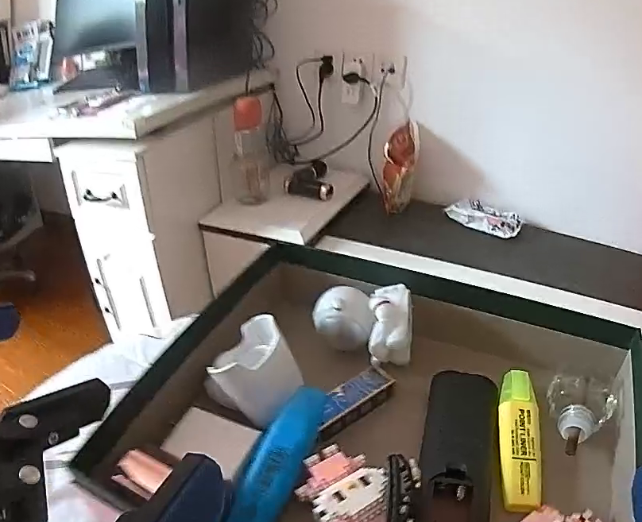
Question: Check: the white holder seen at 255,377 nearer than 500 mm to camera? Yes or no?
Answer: yes

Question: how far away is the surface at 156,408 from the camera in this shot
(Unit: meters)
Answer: Close to 0.269 m.

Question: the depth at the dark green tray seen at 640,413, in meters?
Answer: Roughly 0.231 m.

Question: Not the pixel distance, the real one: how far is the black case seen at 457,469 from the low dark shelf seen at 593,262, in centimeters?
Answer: About 99.6 cm, straight-line.

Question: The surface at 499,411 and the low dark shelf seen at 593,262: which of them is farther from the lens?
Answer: The more distant is the low dark shelf seen at 593,262.

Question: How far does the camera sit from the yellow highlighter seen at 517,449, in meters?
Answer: Roughly 0.254 m from the viewpoint.

